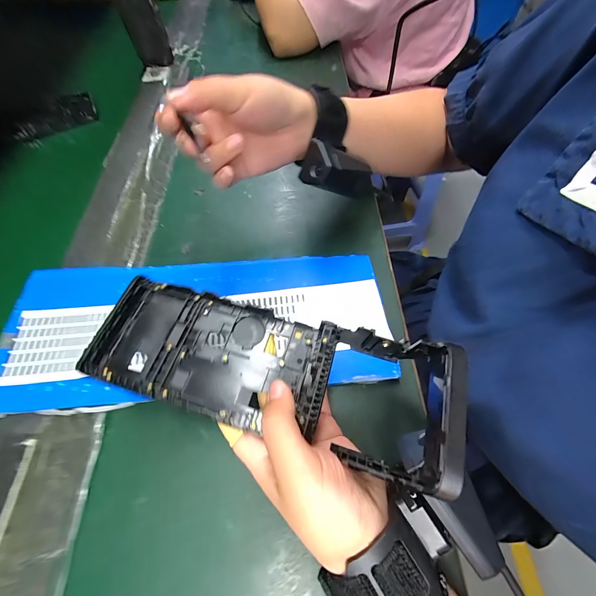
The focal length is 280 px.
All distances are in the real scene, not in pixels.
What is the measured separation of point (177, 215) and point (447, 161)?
12.49 inches

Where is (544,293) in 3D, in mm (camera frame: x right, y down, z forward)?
(149, -3, 172)

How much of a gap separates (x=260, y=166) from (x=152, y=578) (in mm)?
308

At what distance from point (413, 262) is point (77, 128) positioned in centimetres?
54.8

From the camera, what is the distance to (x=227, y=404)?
0.174 m

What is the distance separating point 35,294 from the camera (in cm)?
26.3

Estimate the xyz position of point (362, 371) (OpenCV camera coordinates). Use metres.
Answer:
(0.052, 0.059, 0.227)

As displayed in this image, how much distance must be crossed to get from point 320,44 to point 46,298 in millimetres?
610

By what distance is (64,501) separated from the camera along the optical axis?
196mm

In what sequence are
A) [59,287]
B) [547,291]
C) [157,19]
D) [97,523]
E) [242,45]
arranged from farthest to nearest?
[242,45], [157,19], [59,287], [97,523], [547,291]

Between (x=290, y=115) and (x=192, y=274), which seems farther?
(x=192, y=274)

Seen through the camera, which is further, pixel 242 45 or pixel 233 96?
pixel 242 45

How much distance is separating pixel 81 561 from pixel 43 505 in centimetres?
4.7

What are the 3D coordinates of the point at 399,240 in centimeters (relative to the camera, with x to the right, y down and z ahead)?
(39.7, -22.5, 110.1)

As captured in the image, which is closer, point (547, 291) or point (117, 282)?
point (547, 291)

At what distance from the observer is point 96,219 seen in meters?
0.327

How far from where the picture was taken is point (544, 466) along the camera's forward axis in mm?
149

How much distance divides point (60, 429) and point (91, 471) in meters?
0.043

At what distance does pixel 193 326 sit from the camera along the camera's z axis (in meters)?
0.195

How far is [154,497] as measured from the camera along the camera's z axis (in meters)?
0.198

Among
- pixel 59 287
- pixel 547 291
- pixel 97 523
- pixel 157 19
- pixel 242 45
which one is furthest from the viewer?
pixel 242 45

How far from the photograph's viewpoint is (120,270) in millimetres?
283

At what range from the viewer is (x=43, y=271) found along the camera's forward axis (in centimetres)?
27.5
